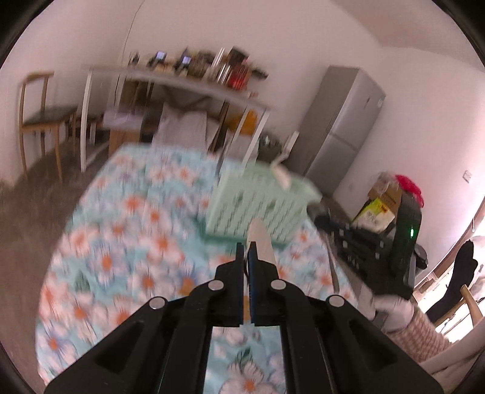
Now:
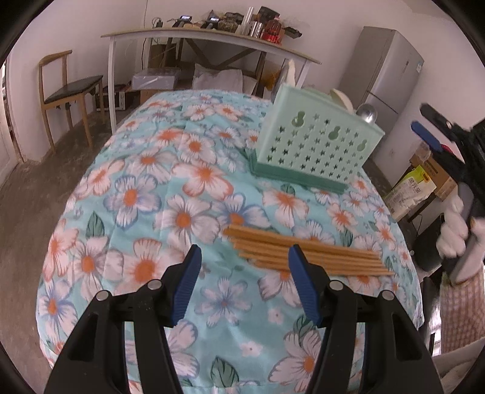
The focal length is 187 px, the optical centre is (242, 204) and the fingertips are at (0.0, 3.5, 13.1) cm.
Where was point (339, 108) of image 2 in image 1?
[275, 183]
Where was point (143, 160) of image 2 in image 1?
[114, 229]
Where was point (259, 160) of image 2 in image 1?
[206, 230]
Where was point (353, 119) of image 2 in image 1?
[288, 192]
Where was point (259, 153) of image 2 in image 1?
[207, 223]
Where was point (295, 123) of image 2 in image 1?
[236, 200]
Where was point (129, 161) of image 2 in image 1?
[103, 228]
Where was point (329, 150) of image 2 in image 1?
[267, 217]
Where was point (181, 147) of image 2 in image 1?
[143, 217]
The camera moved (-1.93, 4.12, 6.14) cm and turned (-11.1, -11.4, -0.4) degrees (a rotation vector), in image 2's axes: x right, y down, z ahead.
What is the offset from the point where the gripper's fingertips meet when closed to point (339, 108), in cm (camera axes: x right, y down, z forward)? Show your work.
Match in image 1: (275, 183)
Lens distortion: too large to triangulate
Depth ≈ 18.6 cm
Right of the camera ≈ 12.0 cm
Down from the camera ≈ -11.9 cm
From the fingertips = (right, down, depth) - fingertips = (12.0, -11.9, 18.6) - (0.0, 3.5, 13.1) = (12.0, -15.4, 5.5) cm
Would closing now pinch that exact spot? no
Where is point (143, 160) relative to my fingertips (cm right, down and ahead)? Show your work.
Match in image 1: (114, 229)
Lens distortion: too large to triangulate
Depth ≈ 19.7 cm
Right of the camera ≈ -11.8 cm
Down from the camera ≈ -5.3 cm
From the fingertips = (right, down, depth) - fingertips = (-11.8, -5.3, 19.7) - (0.0, 3.5, 13.1) = (-11.8, -8.8, 6.6) cm
Would closing now pinch that exact spot? no
